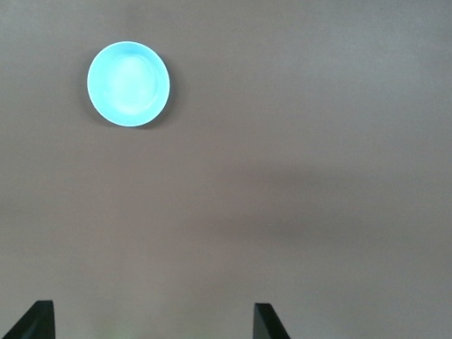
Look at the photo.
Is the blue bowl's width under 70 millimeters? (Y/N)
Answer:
N
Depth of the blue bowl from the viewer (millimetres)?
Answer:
The blue bowl sits about 530 millimeters away.
